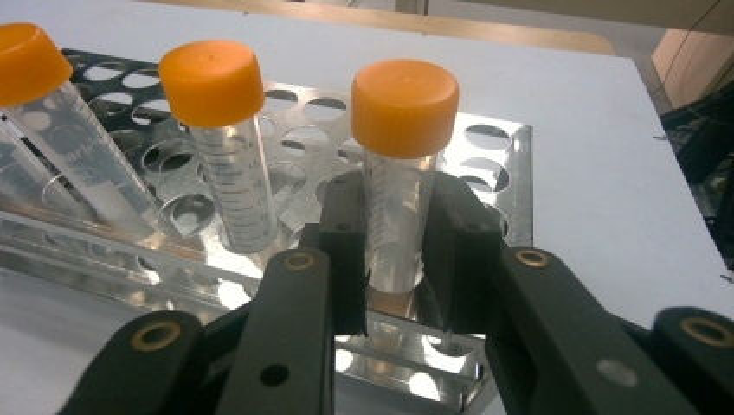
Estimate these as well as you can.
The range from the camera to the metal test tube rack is 0.151 m.
